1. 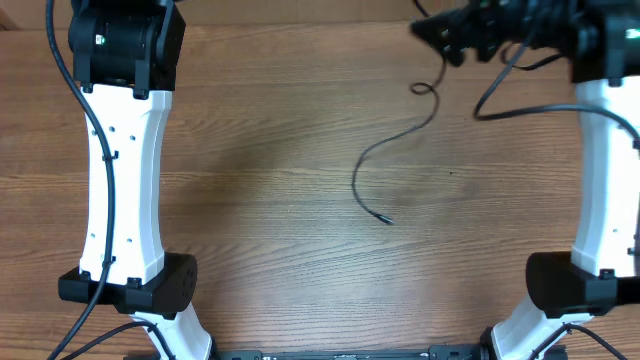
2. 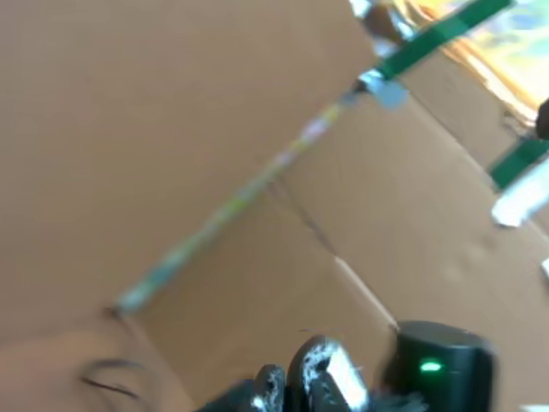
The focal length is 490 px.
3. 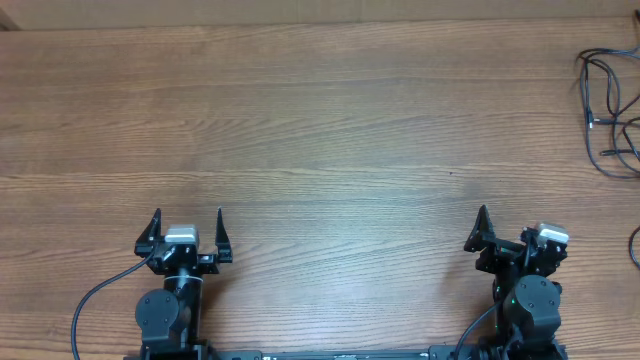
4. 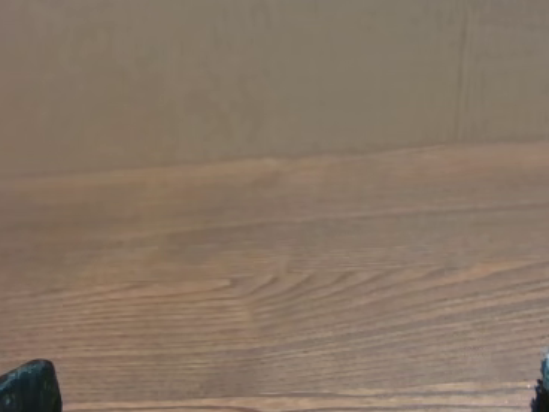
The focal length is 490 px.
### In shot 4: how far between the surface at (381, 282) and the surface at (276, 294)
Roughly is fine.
84 mm

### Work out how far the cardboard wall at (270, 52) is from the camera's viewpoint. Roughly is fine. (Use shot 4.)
576 mm

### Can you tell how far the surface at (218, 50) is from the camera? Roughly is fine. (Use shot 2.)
583 mm

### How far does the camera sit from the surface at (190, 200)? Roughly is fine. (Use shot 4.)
552 mm

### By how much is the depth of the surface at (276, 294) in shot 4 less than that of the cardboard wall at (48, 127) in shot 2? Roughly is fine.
115 mm

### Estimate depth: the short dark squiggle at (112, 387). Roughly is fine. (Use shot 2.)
899 mm

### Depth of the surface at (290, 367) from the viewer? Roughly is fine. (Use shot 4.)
318 mm

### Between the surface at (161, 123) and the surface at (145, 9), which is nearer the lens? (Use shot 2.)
The surface at (145, 9)

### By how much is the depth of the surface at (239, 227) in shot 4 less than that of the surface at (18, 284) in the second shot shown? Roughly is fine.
219 mm

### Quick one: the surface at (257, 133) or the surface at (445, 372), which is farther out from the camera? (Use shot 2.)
The surface at (257, 133)

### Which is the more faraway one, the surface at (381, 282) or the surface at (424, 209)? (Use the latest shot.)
The surface at (424, 209)

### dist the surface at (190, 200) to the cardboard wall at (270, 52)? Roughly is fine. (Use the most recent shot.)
197 mm

